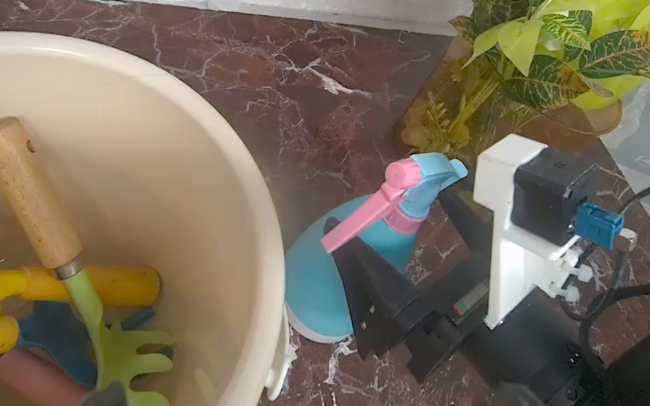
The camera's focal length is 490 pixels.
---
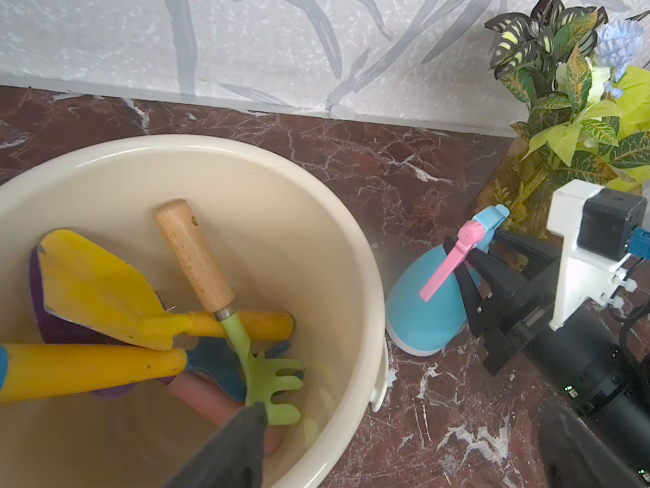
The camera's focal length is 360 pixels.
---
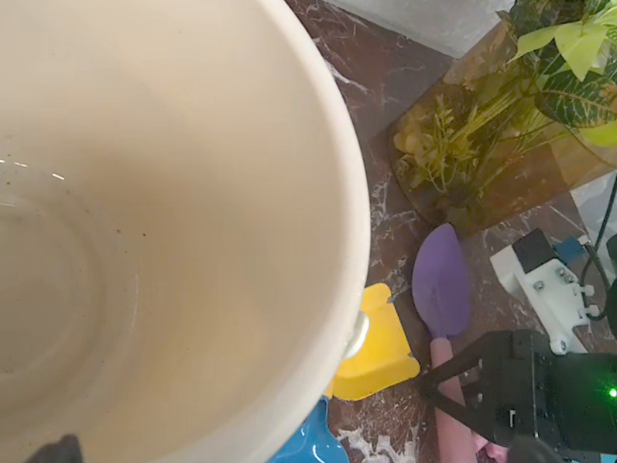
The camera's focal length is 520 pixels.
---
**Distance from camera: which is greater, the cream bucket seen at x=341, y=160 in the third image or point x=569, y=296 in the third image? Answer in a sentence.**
For the cream bucket seen at x=341, y=160 in the third image versus point x=569, y=296 in the third image, the deeper object is point x=569, y=296 in the third image.

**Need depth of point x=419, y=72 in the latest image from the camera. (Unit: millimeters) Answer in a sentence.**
Point x=419, y=72 in the latest image sits 655 millimetres from the camera.

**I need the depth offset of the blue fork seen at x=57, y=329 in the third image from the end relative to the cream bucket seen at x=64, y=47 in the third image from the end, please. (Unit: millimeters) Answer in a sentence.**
Compared with the cream bucket seen at x=64, y=47 in the third image from the end, the blue fork seen at x=57, y=329 in the third image from the end is farther from the lens by 57 millimetres.

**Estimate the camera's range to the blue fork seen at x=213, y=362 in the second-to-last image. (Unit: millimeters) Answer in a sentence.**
In camera coordinates, the blue fork seen at x=213, y=362 in the second-to-last image has a depth of 313 millimetres.

